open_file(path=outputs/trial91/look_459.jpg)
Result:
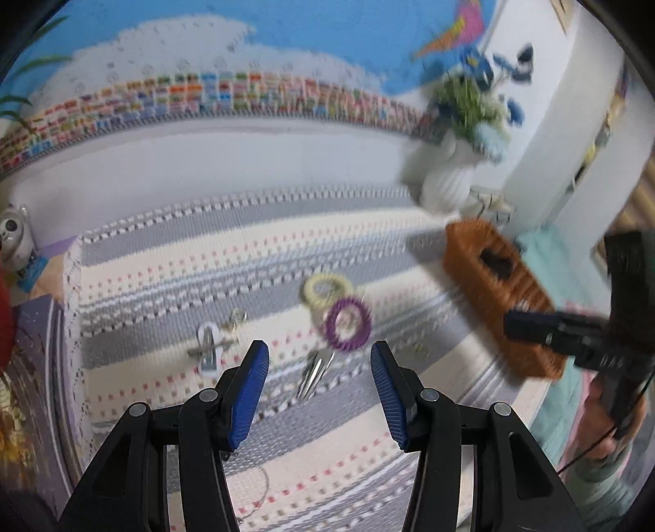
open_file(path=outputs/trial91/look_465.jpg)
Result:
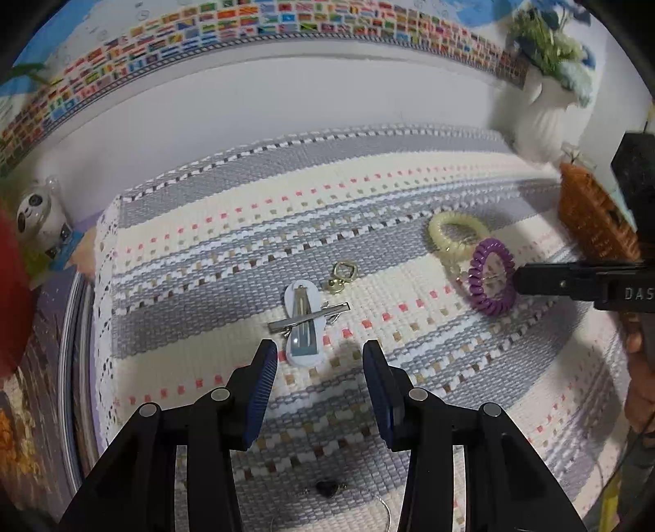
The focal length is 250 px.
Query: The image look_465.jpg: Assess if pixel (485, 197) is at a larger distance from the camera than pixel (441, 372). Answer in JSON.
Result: {"answer": true}
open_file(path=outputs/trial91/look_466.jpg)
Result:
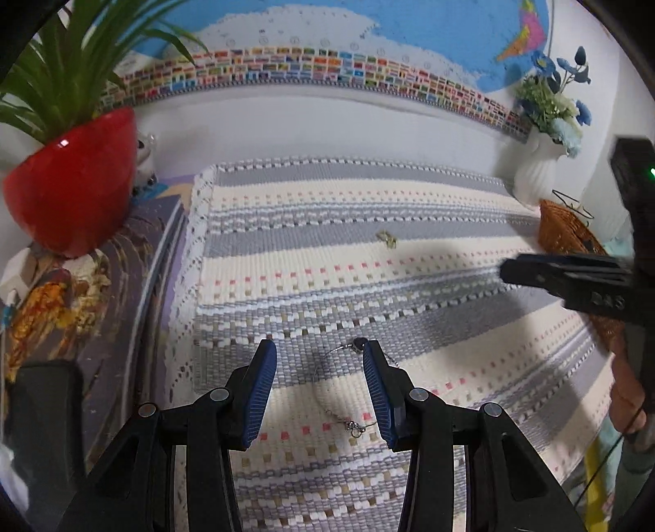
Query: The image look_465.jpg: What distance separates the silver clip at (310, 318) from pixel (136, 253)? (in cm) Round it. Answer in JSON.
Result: {"answer_cm": 15}
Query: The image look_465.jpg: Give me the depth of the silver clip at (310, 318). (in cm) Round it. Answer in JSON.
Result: {"answer_cm": 14}
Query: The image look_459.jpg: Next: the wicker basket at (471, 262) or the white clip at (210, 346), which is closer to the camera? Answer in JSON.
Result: {"answer": "white clip"}
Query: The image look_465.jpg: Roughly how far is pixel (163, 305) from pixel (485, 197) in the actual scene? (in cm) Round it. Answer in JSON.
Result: {"answer_cm": 31}
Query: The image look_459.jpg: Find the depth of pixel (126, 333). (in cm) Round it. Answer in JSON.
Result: {"answer_cm": 18}
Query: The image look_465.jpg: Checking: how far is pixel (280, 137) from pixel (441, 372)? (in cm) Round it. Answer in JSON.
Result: {"answer_cm": 25}
